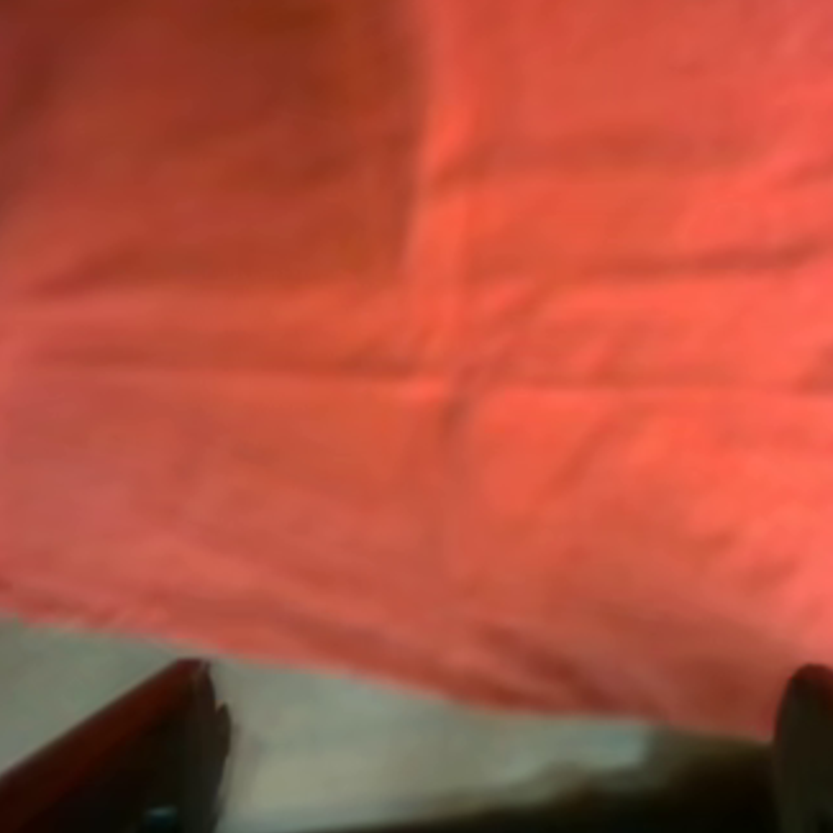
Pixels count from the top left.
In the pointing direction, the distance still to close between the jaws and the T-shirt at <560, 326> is 0.105 meters.
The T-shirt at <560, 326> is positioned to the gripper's right.
